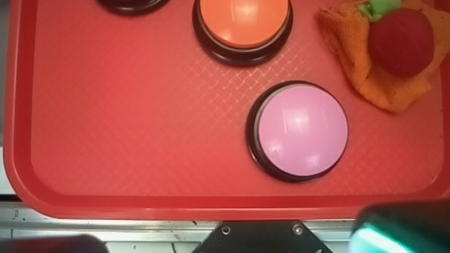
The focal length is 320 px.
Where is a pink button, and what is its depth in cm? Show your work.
Position in the image: (301, 130)
Edge pixels: (246, 131), (347, 131)
Size in pixels = 347 - 246 = 101 px
Actual size ~ 8.3 cm
Depth = focal length * actual size / size in pixels = 320 * 8.3 / 101 = 26.3 cm
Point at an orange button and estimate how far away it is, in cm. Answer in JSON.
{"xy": [243, 10], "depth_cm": 25.6}
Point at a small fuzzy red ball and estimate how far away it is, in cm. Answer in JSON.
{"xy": [400, 42], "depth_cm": 23.3}
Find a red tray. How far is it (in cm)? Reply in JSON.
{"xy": [136, 154], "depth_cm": 28.7}
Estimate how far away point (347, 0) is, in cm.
29.8
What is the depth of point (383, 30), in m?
0.241
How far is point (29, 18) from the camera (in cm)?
28.1
